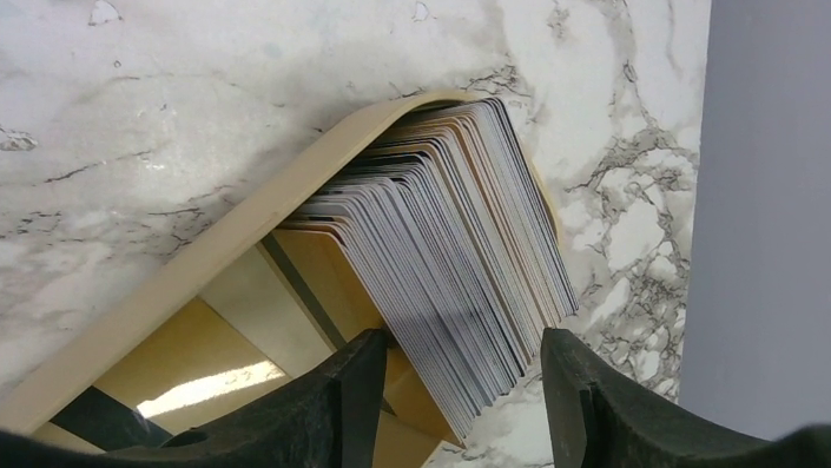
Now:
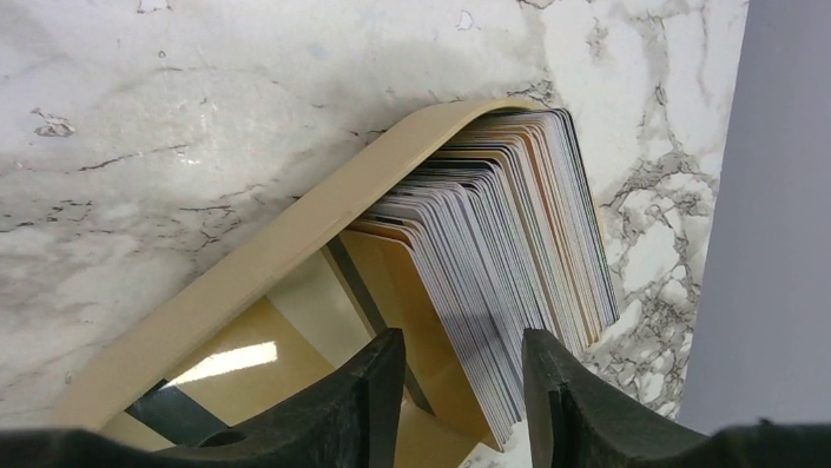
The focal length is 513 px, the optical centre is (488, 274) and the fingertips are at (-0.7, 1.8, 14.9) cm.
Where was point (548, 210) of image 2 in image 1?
[487, 198]
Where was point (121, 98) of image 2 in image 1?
[81, 109]
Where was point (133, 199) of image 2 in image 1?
[102, 207]
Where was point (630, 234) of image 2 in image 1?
[610, 212]
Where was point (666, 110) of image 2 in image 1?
[637, 87]
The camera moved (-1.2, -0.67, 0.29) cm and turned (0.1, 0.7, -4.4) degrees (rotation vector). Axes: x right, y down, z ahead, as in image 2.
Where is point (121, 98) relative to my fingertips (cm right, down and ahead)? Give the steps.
Match in image 1: (81, 109)
Lens distortion: small
With the camera's turn undone = (81, 109) rotated by (-0.1, -0.7, 4.4) degrees = (85, 77)
Parallax in x = 85 − 121 = -36 px
Pixels from centre = 85 − 488 = -403 px
Depth = (focal length × move right − pixels from centre × move ahead) / parallax = (513 × (-1.2) − (-403) × 0.29) / (-36) = (-615.6 − (-116.87)) / (-36) = -498.73 / (-36) = 13.9 cm
Right of the camera ≈ -10.1 cm
Down from the camera ≈ -4.9 cm
From the fingertips = (right, down, depth) − fingertips = (-10.1, -4.9, 13.9) − (-0.7, 1.8, 14.9) = (-9.4, -6.7, -1.0) cm
Would closing now pinch that exact spot? no
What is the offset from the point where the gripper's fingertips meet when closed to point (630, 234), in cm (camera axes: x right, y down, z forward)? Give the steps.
Match in image 1: (610, 212)
Lens distortion: small
With the camera's turn undone = (610, 212) rotated by (-0.1, -0.7, 4.4) degrees = (608, 222)
Parallax in x = 608 − 630 = -22 px
Pixels from centre = 608 − 488 = 120 px
Depth = (focal length × move right − pixels from centre × move ahead) / parallax = (513 × (-1.2) − 120 × 0.29) / (-22) = (-615.6 − 34.8) / (-22) = -650.4 / (-22) = 29.6 cm
Right of the camera = (x − centre x) × depth / focal length = (630 − 488) × 29.6 / 513 = 8.2 cm
Down from the camera = (y − centre y) × depth / focal length = (234 − 274) × 29.6 / 513 = -2.3 cm
From the fingertips = (right, down, depth) − fingertips = (8.2, -2.3, 29.6) − (-0.7, 1.8, 14.9) = (8.9, -4.1, 14.7) cm
Would closing now pinch that exact spot? no
